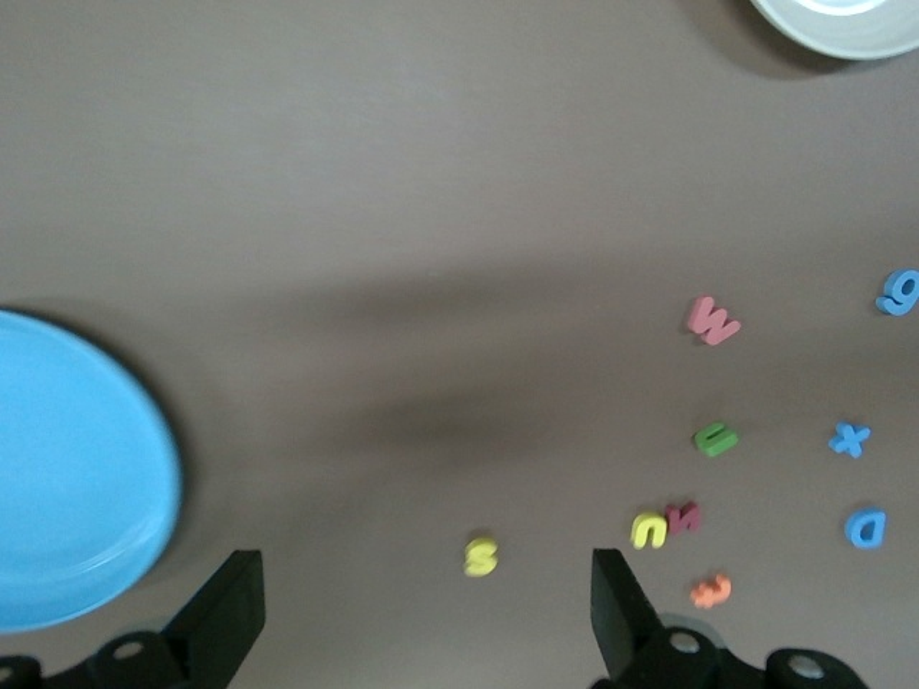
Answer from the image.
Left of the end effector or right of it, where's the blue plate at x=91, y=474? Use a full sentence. Compared with the jaws, the blue plate at x=91, y=474 is off to the left.
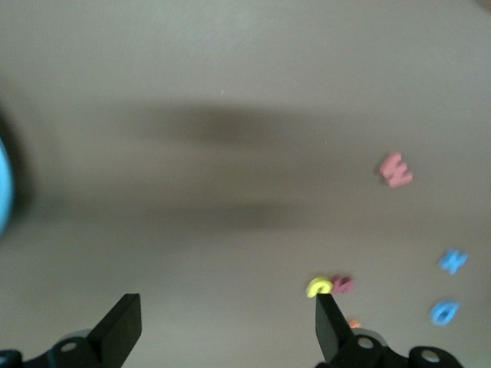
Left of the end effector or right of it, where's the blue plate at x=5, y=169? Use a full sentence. Compared with the jaws, the blue plate at x=5, y=169 is off to the left.
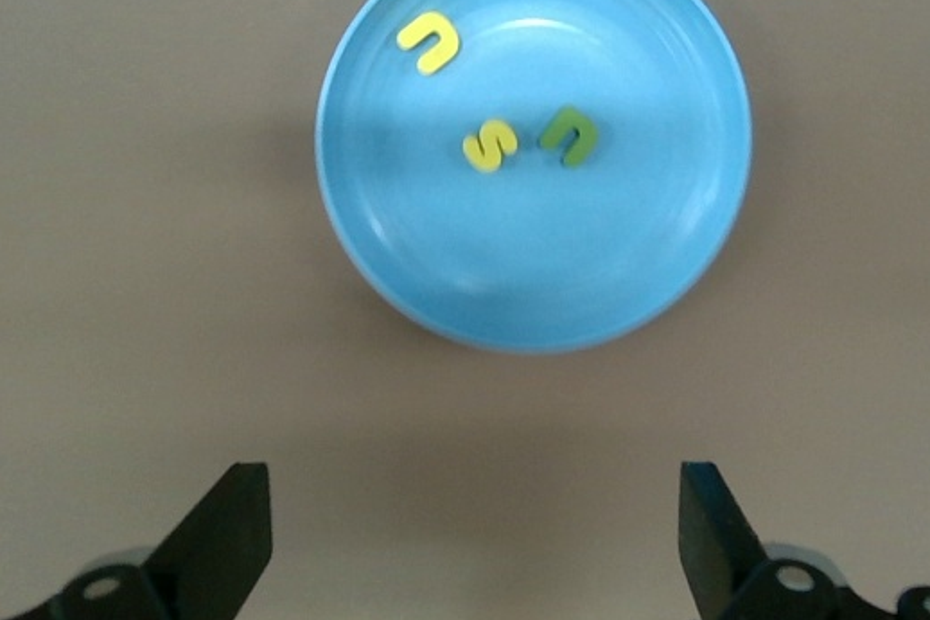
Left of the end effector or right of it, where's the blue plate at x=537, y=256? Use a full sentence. Compared with the jaws, the blue plate at x=537, y=256 is off to the right.
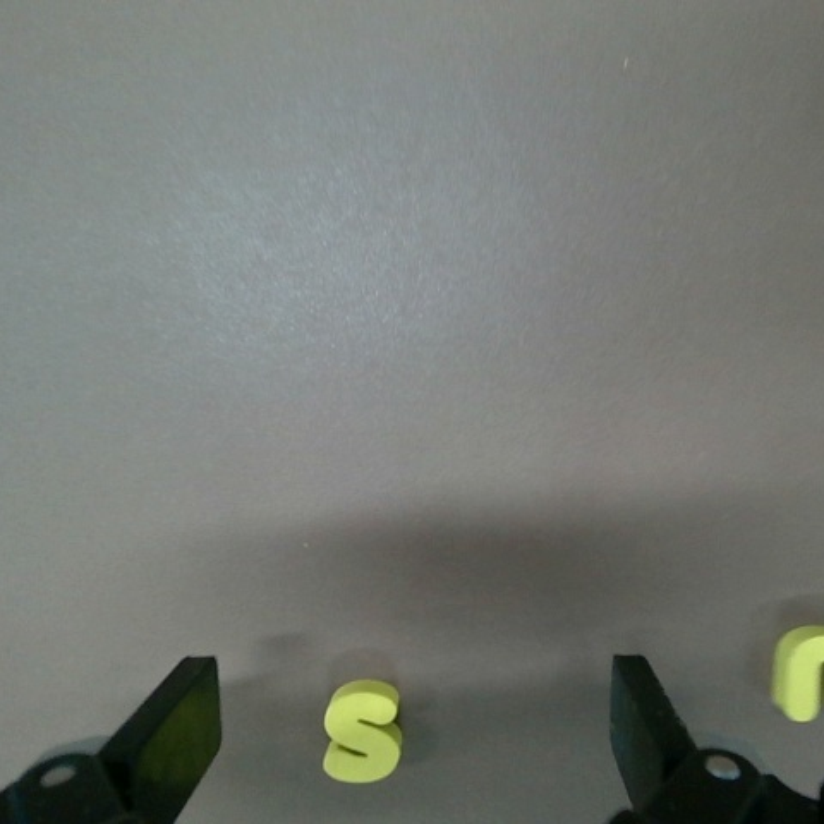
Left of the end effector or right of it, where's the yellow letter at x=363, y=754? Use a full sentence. Compared with the jaws, the yellow letter at x=363, y=754 is off to the left.
